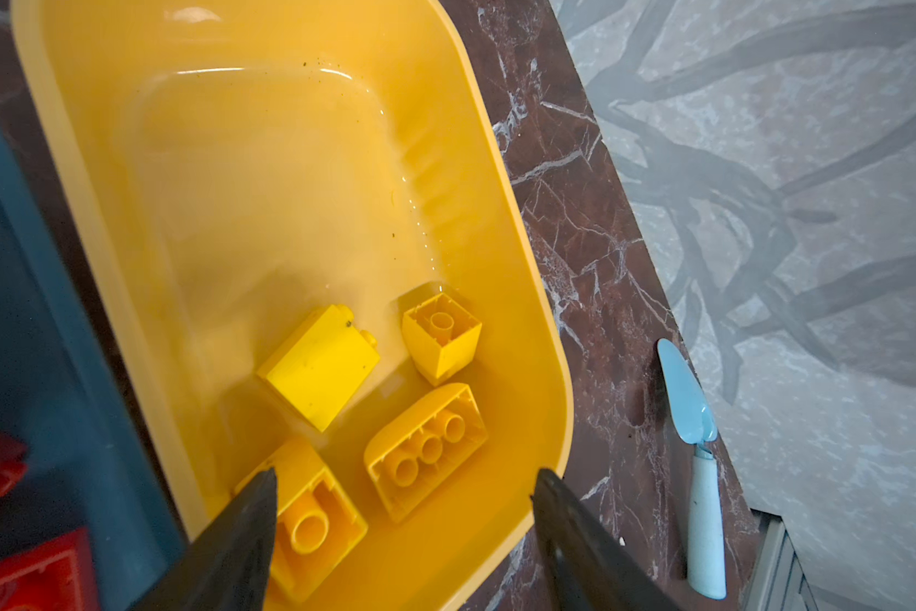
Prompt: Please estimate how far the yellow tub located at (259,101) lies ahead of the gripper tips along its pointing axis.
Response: ~5.6 inches

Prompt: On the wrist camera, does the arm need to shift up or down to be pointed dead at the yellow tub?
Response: up

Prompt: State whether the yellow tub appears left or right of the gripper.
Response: left

